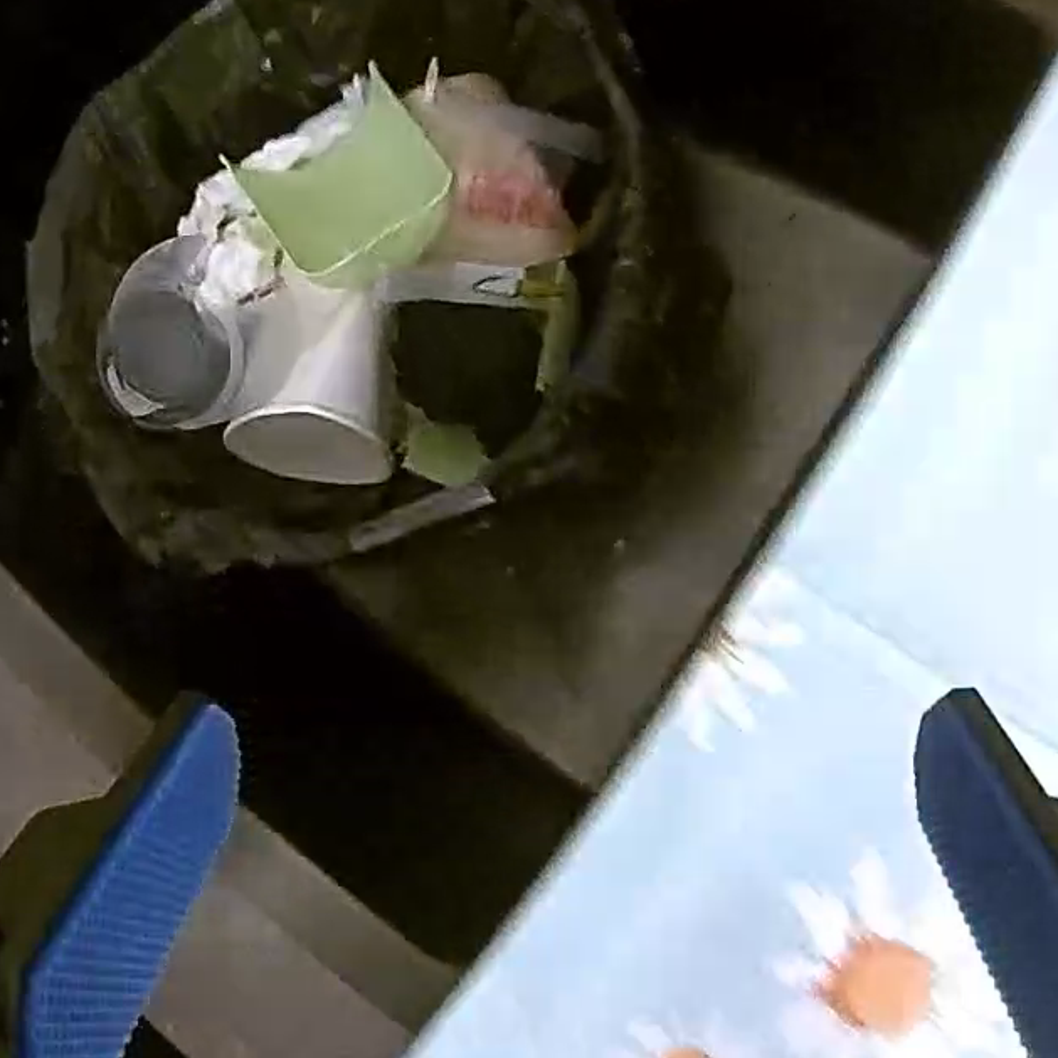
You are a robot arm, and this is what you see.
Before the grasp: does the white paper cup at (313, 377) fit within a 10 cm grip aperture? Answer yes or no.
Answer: Yes
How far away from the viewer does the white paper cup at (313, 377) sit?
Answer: 37.5 cm
